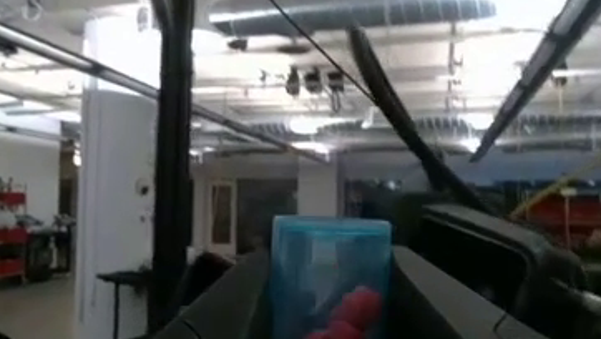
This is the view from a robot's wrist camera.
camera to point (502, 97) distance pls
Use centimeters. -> Depth: 491.2 cm.
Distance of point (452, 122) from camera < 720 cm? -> yes
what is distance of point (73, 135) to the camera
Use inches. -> Estimated at 210.3 in.
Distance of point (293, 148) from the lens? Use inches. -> The camera is 195.3 in from point (293, 148).
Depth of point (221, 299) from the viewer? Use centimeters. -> Roughly 8.0 cm from the viewpoint.
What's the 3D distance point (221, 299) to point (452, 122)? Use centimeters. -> About 511.1 cm.
